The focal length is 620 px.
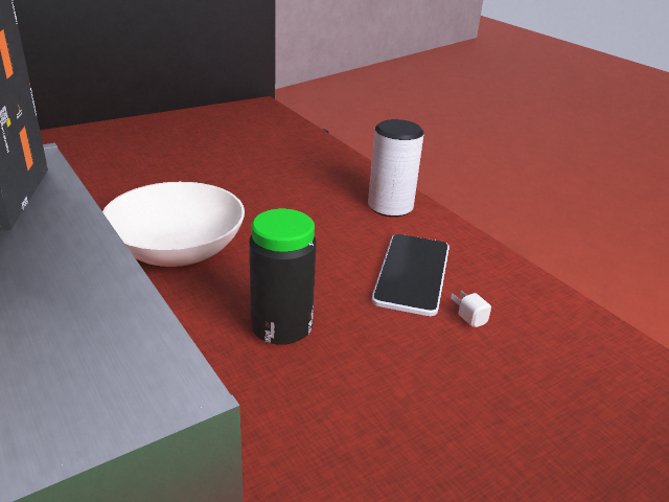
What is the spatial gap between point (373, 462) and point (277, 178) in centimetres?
53.9

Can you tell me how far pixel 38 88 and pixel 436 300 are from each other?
759 mm

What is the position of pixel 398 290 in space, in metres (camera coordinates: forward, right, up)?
(0.710, 0.074, -0.045)

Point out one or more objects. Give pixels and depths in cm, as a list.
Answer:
- plug (473, 309): 66.0 cm
- can (395, 167): 82.7 cm
- jar (282, 275): 57.9 cm

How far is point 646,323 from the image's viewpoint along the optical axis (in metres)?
2.041

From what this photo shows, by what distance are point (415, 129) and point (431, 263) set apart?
0.623 ft

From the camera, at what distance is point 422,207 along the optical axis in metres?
0.901

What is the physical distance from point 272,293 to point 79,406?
29.1cm

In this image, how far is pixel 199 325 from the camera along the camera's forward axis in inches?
25.60

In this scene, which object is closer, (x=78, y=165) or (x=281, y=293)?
(x=281, y=293)

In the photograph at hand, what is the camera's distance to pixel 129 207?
0.781 meters

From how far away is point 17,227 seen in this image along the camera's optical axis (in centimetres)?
44.8

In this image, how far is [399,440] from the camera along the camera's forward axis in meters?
0.536

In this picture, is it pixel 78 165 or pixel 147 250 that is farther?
pixel 78 165

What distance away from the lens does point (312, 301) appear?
0.623 metres

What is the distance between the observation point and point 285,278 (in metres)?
0.581

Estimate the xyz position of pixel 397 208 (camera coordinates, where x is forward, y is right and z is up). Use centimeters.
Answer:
(86.1, 8.8, 5.9)

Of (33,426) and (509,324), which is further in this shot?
(509,324)
